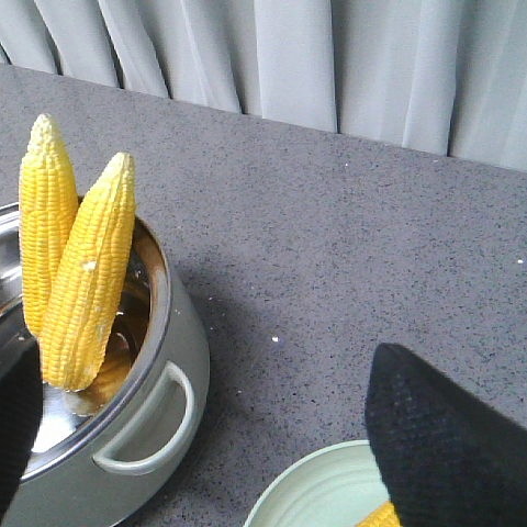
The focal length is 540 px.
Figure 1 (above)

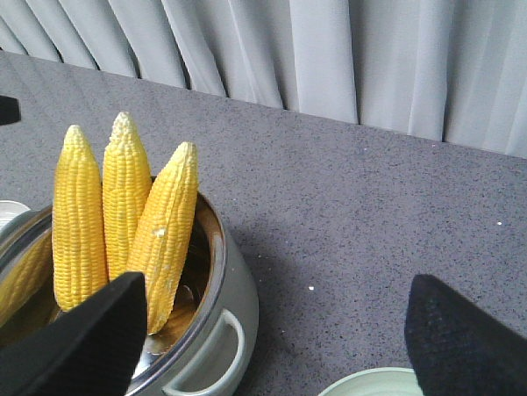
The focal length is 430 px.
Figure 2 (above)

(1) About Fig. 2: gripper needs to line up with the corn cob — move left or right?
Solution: Left.
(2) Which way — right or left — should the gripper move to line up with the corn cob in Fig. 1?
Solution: Left.
